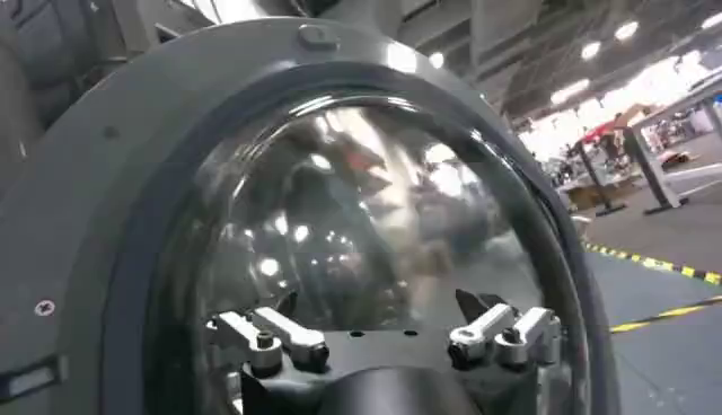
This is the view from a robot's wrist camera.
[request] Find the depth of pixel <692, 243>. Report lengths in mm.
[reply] 2126 mm
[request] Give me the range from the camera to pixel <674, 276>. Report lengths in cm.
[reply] 172.2 cm
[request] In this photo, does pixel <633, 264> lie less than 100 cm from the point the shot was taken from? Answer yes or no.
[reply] No
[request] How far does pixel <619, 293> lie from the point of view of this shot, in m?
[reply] 1.823 m
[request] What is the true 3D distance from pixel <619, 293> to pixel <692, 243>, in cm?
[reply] 73.1 cm
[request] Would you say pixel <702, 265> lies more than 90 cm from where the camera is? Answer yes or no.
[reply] Yes
